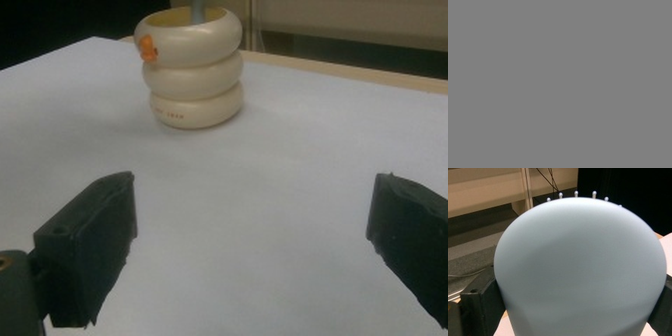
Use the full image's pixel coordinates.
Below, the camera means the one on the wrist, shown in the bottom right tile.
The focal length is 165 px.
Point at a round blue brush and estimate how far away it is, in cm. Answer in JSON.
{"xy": [580, 274], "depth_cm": 6.7}
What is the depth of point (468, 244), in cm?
154.1
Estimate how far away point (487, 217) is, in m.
1.941
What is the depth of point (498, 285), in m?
0.079
